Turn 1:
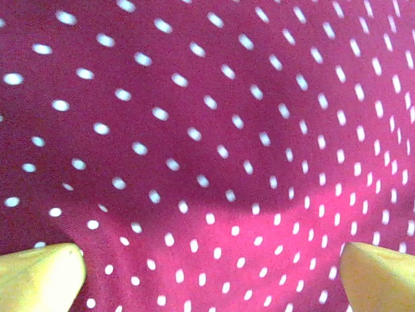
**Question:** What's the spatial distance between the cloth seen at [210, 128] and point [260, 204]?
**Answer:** 3.9 cm

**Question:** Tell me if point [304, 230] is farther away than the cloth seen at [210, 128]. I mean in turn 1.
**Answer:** yes

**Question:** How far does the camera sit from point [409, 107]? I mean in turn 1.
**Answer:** 13.0 cm

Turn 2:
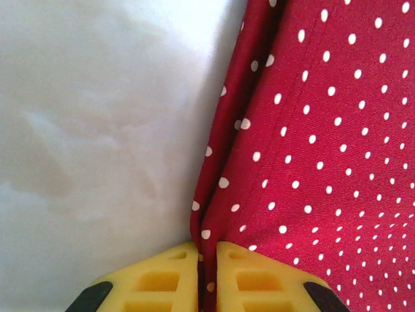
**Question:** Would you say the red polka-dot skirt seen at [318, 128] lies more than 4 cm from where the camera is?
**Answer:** yes

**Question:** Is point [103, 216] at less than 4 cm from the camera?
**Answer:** no

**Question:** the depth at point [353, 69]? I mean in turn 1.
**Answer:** 11.3 cm

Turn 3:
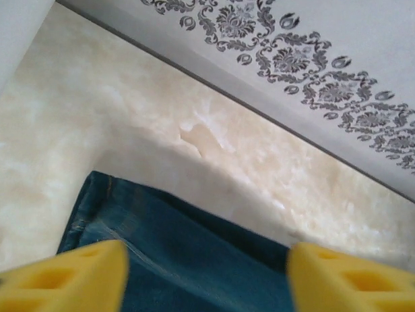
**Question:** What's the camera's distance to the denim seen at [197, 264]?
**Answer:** 22.6 cm

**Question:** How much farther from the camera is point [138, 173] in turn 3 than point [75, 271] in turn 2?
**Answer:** 14.6 cm

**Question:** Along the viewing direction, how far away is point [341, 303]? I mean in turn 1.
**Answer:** 13.9 cm

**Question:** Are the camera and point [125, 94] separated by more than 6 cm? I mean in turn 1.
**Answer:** yes

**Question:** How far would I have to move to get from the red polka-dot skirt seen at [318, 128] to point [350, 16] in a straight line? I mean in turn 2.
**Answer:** 3.4 cm

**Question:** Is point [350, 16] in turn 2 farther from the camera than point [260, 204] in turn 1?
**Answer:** no

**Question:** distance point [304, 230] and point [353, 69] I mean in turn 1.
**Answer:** 7.4 cm

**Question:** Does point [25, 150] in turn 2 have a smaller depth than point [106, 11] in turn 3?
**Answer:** yes

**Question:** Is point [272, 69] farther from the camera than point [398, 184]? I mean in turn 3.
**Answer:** no

